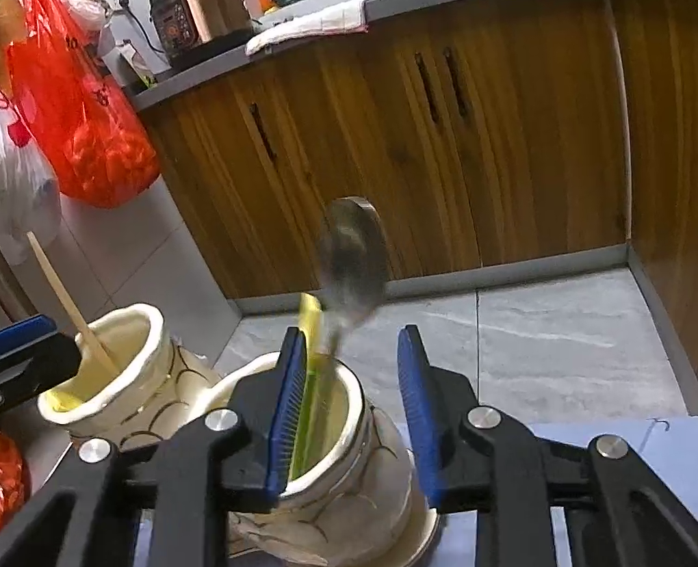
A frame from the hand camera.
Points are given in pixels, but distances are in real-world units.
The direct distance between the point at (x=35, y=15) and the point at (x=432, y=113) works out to ninety-eight centimetres.
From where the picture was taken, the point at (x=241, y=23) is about ninety-nine centimetres away.
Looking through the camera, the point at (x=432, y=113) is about eighty-five centimetres away.
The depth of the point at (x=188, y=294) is one hundred nineteen centimetres.
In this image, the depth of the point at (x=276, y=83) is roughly eighty-eight centimetres.
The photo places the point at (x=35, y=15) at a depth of sixty-two centimetres.
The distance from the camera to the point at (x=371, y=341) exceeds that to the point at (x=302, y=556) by ninety-eight centimetres.
